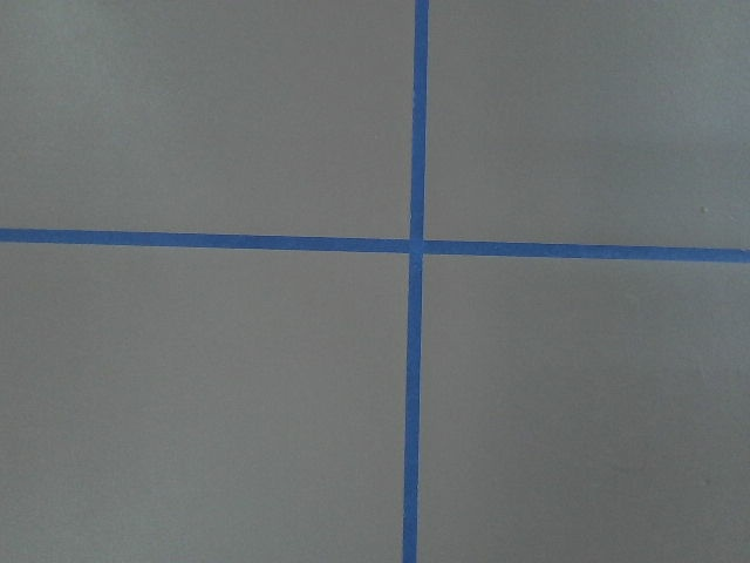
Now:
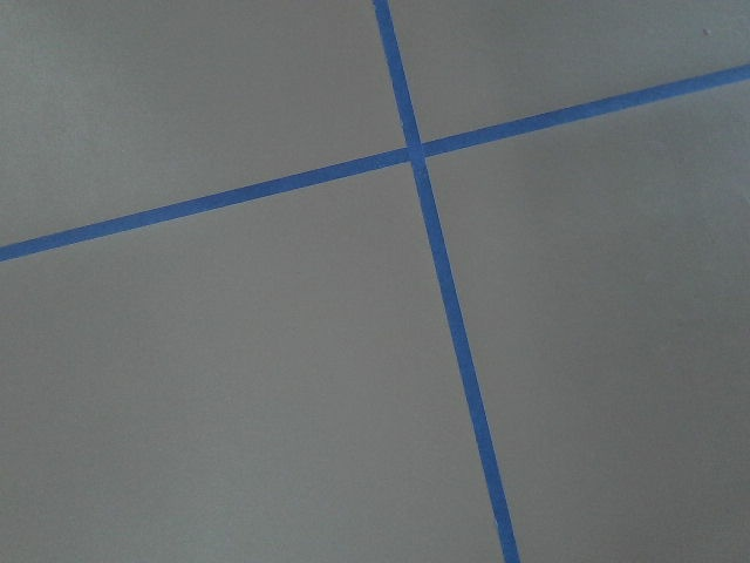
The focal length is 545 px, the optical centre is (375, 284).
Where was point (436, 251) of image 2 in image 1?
[411, 342]
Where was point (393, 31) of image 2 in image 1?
[424, 131]
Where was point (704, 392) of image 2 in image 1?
[620, 535]
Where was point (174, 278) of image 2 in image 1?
[161, 301]
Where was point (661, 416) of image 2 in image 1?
[575, 548]
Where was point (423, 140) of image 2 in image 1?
[426, 237]
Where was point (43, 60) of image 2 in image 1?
[96, 66]
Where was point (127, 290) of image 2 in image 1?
[114, 300]
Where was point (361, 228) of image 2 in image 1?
[348, 302]
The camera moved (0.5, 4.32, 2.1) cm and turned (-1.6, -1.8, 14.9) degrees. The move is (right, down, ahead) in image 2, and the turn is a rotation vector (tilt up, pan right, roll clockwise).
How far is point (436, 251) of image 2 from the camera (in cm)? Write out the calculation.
In image 1: (411, 342)
Lens distortion: small
Corrected for the turn = (411, 342) rotated by (1.6, 1.8, -14.9) degrees = (440, 314)
Parallax in y = 314 - 251 = 63 px
Pixels from centre = 314 - 284 = 30 px
Depth = (focal length * move down - pixels from centre * move ahead) / parallax = (545 * 4.32 - 30 * 2.1) / 63 = (2354.4 - 63) / 63 = 2291.4 / 63 = 36.4 cm
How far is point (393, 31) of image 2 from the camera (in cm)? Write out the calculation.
In image 1: (424, 131)
Lens distortion: small
Corrected for the turn = (424, 131) rotated by (1.6, 1.8, -14.9) degrees = (398, 104)
Parallax in y = 104 - 31 = 73 px
Pixels from centre = 104 - 284 = -180 px
Depth = (focal length * move down - pixels from centre * move ahead) / parallax = (545 * 4.32 - (-180) * 2.1) / 73 = (2354.4 - (-378)) / 73 = 2732.4 / 73 = 37.4 cm
